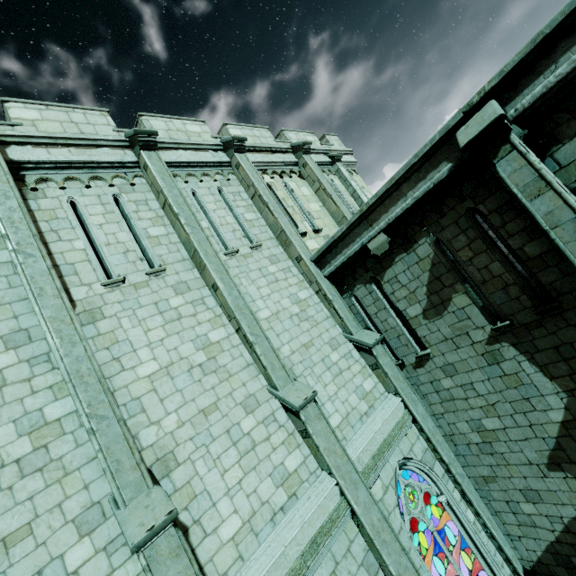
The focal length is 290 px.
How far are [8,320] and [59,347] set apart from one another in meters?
1.25

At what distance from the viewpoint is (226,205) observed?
9.45 meters

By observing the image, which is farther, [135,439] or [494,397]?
[494,397]

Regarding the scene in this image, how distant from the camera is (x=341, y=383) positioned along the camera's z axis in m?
7.91

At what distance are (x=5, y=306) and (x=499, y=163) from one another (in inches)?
374

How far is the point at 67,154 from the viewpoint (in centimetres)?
718

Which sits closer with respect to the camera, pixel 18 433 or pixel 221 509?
pixel 18 433

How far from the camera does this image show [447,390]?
25.5 feet

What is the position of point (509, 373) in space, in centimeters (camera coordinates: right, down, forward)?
(509, 197, 661)

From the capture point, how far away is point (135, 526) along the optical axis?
163 inches

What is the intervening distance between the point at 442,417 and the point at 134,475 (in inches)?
300

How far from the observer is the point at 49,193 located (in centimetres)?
670

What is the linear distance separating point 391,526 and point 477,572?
153 inches

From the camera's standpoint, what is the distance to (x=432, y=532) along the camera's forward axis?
710 centimetres

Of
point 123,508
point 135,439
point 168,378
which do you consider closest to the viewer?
point 123,508

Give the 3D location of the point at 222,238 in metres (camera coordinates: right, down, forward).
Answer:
(-1.99, -1.52, 8.77)

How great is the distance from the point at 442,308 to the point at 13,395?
888 centimetres

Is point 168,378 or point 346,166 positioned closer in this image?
point 168,378

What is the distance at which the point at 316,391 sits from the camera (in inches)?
259

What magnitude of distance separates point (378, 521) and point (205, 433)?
160 inches

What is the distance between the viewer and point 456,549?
7.46 meters

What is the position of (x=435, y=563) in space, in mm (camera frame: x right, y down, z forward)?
(3587, 6723, 7020)

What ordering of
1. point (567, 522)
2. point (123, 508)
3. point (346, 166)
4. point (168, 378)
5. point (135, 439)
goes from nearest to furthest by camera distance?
point (123, 508), point (135, 439), point (168, 378), point (567, 522), point (346, 166)
